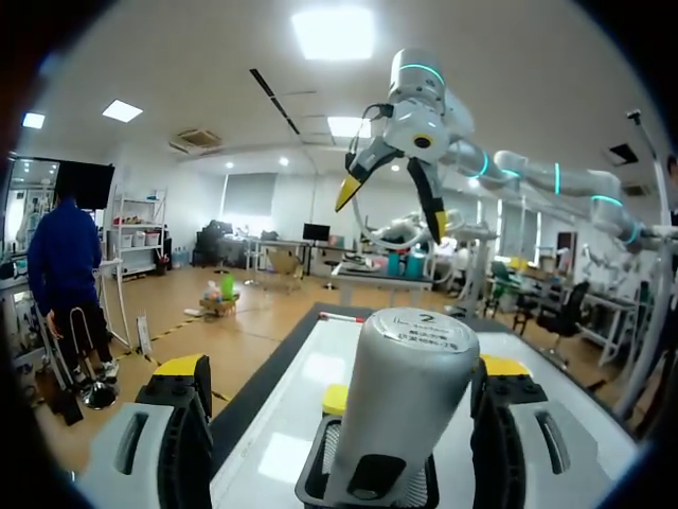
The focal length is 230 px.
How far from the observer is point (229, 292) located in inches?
93.20

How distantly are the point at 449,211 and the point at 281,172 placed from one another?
4.658 meters

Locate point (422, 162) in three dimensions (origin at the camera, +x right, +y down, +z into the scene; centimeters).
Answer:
(11.5, -14.8, 29.6)

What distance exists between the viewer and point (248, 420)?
0.694 ft

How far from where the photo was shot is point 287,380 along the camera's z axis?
314mm

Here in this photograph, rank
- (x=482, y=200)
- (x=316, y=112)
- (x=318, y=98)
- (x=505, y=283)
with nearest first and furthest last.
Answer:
(x=505, y=283) → (x=318, y=98) → (x=316, y=112) → (x=482, y=200)

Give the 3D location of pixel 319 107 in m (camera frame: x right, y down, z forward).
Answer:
(-0.323, -1.987, 2.372)

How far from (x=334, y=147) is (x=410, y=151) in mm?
3860

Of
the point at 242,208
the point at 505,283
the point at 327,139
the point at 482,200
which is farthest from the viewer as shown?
the point at 242,208

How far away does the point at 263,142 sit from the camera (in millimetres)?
3534

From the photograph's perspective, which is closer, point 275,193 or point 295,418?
point 295,418

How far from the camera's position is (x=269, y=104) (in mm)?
2236

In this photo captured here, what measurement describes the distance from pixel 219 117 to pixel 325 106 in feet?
5.186

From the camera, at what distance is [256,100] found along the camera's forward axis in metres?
2.094

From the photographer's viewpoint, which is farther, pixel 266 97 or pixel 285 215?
pixel 285 215

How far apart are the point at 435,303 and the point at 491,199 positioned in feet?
9.657

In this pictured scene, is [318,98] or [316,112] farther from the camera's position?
[316,112]

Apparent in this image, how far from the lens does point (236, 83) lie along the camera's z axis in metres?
1.670

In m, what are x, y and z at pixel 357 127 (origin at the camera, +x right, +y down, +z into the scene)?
(0.187, -1.949, 2.828)

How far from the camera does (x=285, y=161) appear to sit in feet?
14.329

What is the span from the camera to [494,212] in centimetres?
424.9

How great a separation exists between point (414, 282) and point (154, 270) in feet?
15.716

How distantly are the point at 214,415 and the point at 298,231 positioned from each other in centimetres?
462.3
